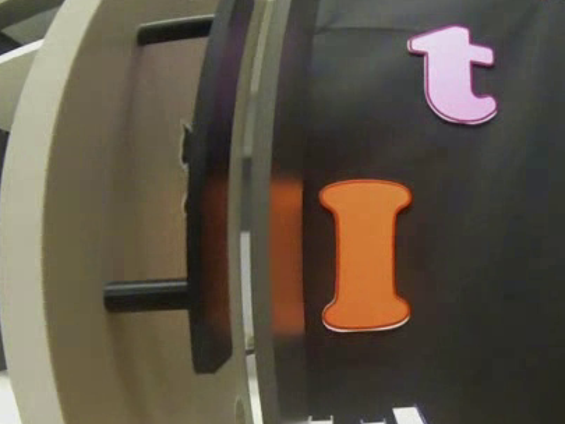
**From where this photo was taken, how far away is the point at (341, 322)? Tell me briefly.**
Roughly 0.808 m from the viewpoint.

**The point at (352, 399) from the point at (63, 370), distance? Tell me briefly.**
Best guess: 0.812 m.

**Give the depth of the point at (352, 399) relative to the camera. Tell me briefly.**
The point at (352, 399) sits about 0.794 m away.

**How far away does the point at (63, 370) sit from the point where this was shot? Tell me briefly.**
Close to 0.098 m.

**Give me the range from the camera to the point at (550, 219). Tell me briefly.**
Depth: 0.828 m.

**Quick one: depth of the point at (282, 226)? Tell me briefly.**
The camera is 0.418 m from the point at (282, 226).

